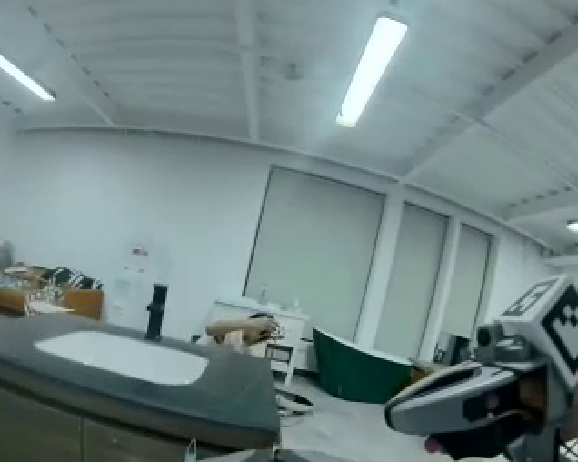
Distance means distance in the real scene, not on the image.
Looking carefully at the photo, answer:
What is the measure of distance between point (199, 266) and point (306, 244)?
1406mm

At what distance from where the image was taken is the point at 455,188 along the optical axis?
3.63 meters

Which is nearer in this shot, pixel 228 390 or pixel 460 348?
pixel 228 390

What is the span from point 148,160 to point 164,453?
387.7 cm

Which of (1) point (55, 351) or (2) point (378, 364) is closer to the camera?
(1) point (55, 351)

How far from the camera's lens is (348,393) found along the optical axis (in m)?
2.61

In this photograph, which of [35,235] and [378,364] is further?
[35,235]

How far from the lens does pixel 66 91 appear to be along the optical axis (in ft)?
9.76

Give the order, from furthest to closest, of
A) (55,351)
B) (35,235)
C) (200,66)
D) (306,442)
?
(35,235), (200,66), (306,442), (55,351)

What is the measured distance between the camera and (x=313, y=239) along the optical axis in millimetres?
3635

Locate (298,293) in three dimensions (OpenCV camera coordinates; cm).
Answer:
(13.5, 80.0, 347.4)

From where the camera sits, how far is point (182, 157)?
11.887 feet

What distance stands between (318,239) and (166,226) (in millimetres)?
1991

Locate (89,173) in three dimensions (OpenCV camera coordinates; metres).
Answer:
(-2.768, -0.964, 3.472)

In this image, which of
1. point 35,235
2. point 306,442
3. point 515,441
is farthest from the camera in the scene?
point 35,235

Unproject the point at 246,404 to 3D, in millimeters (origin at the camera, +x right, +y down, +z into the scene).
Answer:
(-87, 351, 478)

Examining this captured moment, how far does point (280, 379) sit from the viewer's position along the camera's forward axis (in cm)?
274.4

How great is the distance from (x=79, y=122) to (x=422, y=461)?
5593 millimetres

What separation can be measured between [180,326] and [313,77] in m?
3.11

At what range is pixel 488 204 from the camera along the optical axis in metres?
3.65

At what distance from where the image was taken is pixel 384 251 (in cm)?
361.1

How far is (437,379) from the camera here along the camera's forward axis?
0.21 metres

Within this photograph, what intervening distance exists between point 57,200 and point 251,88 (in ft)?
10.41
